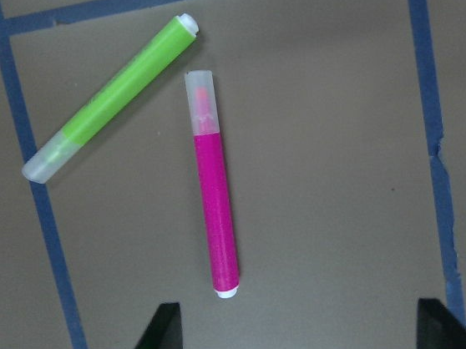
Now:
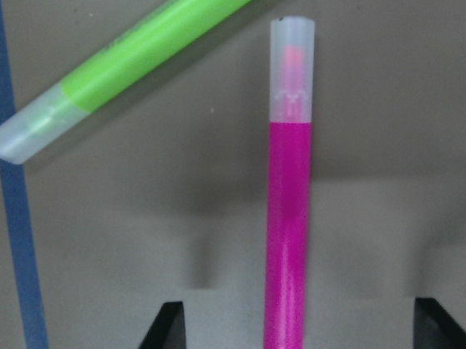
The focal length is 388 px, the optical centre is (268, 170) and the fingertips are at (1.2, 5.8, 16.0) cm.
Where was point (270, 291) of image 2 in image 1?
[210, 242]
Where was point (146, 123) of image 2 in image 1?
[118, 148]
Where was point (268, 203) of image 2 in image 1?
[201, 186]
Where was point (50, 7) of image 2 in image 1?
[50, 83]
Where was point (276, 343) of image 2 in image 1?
[218, 276]
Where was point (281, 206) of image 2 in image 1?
[208, 186]
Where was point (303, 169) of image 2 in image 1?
[219, 162]
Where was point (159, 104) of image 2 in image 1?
[125, 135]
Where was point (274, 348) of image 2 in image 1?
[217, 280]
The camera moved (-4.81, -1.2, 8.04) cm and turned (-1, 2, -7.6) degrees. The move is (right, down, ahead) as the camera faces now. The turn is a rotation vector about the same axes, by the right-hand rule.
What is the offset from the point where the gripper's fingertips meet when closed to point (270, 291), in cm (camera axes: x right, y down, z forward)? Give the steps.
Match in image 1: (210, 242)
Lens distortion: small
With the camera's turn undone = (210, 242) rotated by (1, -2, 7.6) degrees = (188, 226)
Shift in x = 188 − 270 = -82 px
Pixels from centre = 188 − 268 = -80 px
Depth = (focal length × move right − pixels from centre × move ahead) ÷ shift = (388 × (-4.81) − (-80) × 8.04) ÷ (-82) = (-1866.28 − (-643.2)) ÷ (-82) = -1223.08 ÷ (-82) = 14.9 cm
Right of the camera = (x − centre x) × depth ÷ focal length = (270 − 268) × 14.9 ÷ 388 = 0.1 cm
Down from the camera = (y − centre y) × depth ÷ focal length = (291 − 170) × 14.9 ÷ 388 = 4.6 cm
Offset = (right, down, depth) − fingertips = (0.1, 4.6, 14.9) − (1.2, 5.8, 16.0) = (-1.1, -1.2, -1.1) cm
Between the fingers? maybe
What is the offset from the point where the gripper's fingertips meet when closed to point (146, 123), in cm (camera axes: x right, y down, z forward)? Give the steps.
Match in image 1: (118, 148)
Lens distortion: small
With the camera's turn undone = (118, 148) rotated by (1, -2, 7.6) degrees = (107, 120)
Shift in x = 107 − 146 = -39 px
Pixels from centre = 107 − 268 = -161 px
Depth = (focal length × move right − pixels from centre × move ahead) ÷ shift = (388 × (-4.81) − (-161) × 8.04) ÷ (-39) = (-1866.28 − (-1294.44)) ÷ (-39) = -571.84 ÷ (-39) = 14.7 cm
Right of the camera = (x − centre x) × depth ÷ focal length = (146 − 268) × 14.7 ÷ 388 = -4.6 cm
Down from the camera = (y − centre y) × depth ÷ focal length = (123 − 170) × 14.7 ÷ 388 = -1.8 cm
Offset = (right, down, depth) − fingertips = (-4.6, -1.8, 14.7) − (1.2, 5.8, 16.0) = (-5.8, -7.6, -1.3) cm
Between the fingers? no
